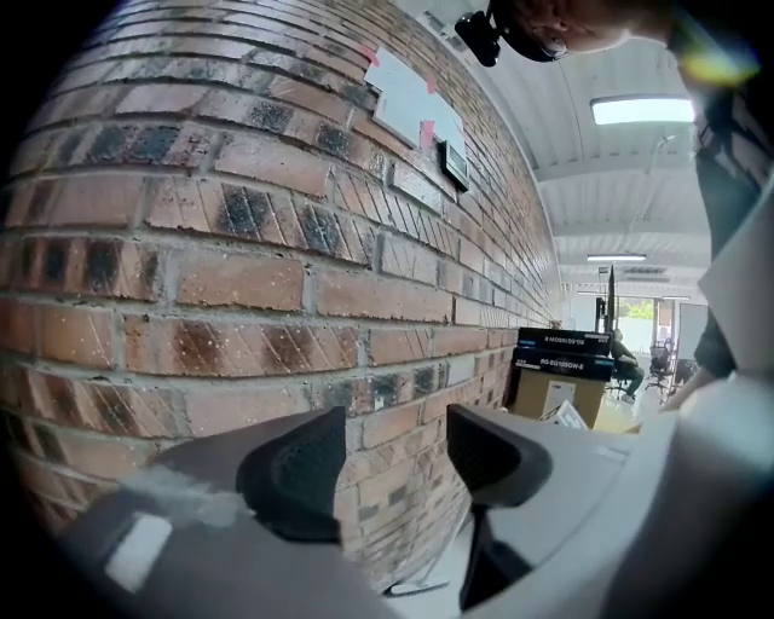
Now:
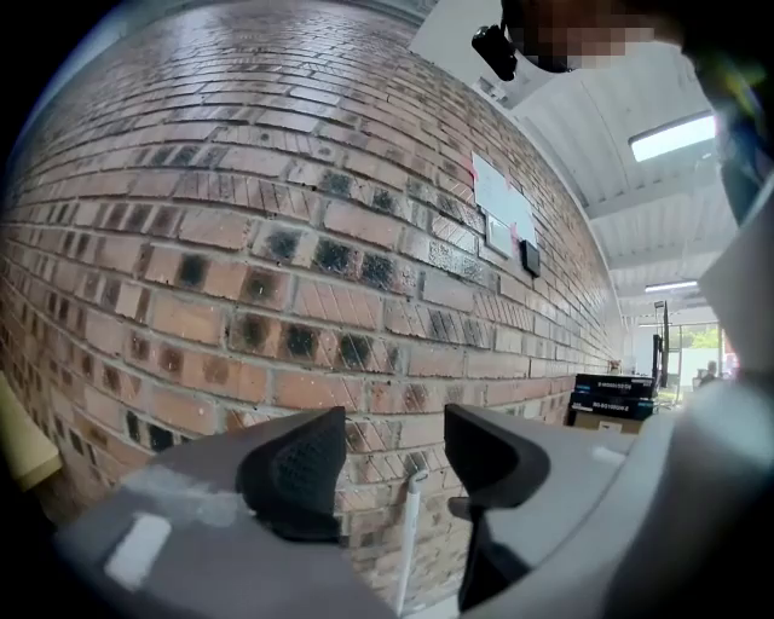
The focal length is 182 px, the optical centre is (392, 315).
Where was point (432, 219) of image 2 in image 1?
[274, 81]
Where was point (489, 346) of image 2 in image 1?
[366, 261]
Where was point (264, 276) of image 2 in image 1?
out of view
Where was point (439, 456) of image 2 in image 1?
hidden
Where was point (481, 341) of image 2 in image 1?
[348, 250]
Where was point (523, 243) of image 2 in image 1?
[442, 144]
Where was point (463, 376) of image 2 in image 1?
[306, 310]
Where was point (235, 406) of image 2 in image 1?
out of view
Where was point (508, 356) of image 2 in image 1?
[410, 285]
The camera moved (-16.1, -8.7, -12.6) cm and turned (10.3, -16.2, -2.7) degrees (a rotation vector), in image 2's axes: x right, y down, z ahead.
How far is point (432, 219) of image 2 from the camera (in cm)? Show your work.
Match in image 1: (274, 81)
Lens distortion: too large to triangulate
Depth ~ 30.5 cm
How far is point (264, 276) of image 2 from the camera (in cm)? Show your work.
Match in image 1: out of view, so can't triangulate
Depth ~ 19.5 cm
